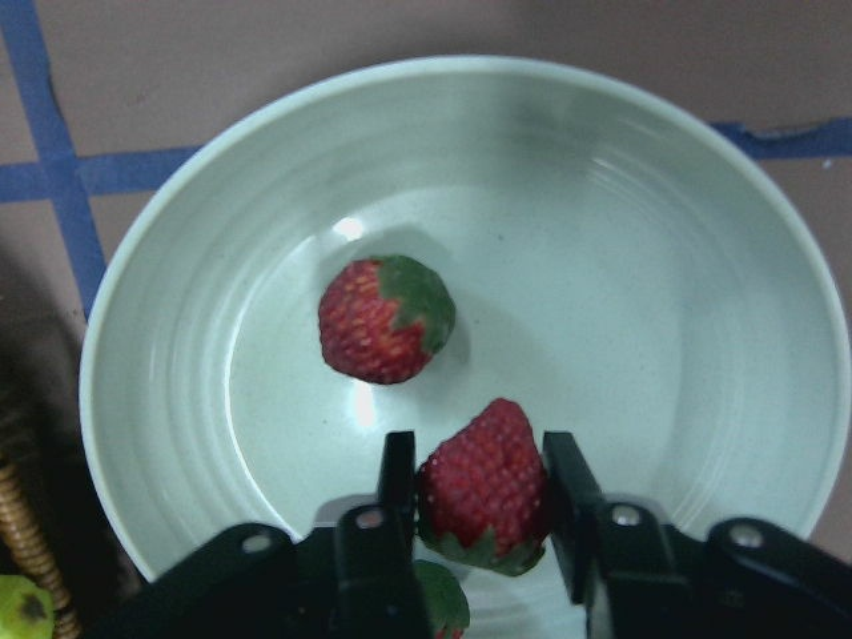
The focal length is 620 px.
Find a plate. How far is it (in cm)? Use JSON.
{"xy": [643, 289], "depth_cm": 16.2}
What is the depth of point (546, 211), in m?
0.15
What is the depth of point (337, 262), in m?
0.16
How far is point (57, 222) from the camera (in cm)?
16.3
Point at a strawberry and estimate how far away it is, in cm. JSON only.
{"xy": [389, 309], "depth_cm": 14.1}
